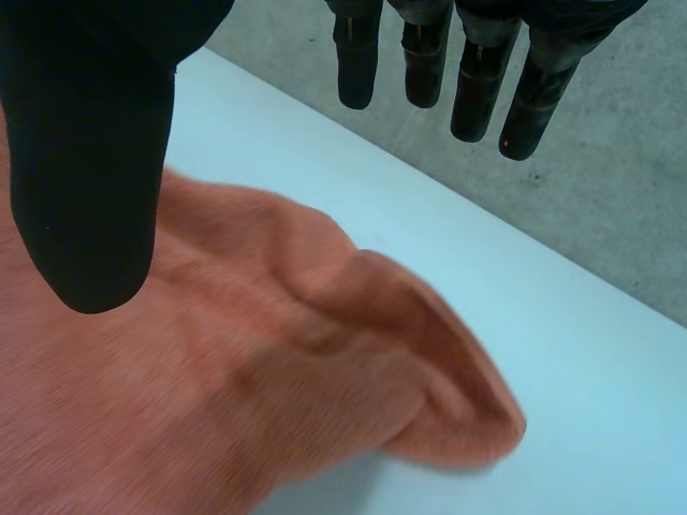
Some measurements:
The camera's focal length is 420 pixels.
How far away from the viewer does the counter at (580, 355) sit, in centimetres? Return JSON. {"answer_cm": 44.8}
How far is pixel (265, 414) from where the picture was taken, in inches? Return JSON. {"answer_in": 12.3}
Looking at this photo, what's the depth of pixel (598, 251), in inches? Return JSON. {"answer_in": 23.0}
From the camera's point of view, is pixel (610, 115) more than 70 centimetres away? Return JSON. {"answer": false}
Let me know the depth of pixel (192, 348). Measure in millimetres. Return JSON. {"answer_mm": 344}
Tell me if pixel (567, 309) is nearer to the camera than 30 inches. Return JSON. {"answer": true}
